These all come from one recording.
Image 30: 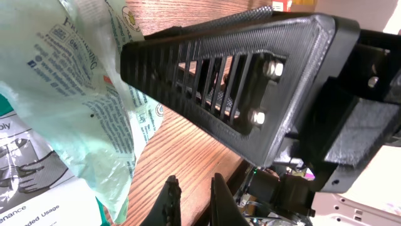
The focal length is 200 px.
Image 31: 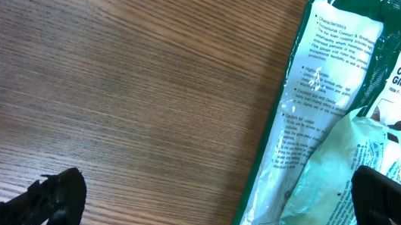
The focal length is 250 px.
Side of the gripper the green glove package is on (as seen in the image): right
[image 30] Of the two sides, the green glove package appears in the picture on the left.
